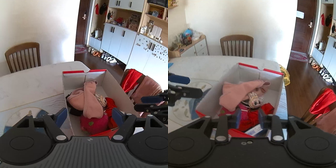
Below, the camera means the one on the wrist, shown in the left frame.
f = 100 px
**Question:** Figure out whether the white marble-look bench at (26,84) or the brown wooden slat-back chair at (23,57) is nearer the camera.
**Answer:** The white marble-look bench.

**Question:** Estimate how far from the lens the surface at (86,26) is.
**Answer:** 282.5 cm.

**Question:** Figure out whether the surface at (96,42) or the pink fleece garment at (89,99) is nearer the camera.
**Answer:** The pink fleece garment at (89,99).

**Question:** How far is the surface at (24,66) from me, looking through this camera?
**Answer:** 108.7 cm.

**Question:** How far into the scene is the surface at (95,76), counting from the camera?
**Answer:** 45.8 cm.

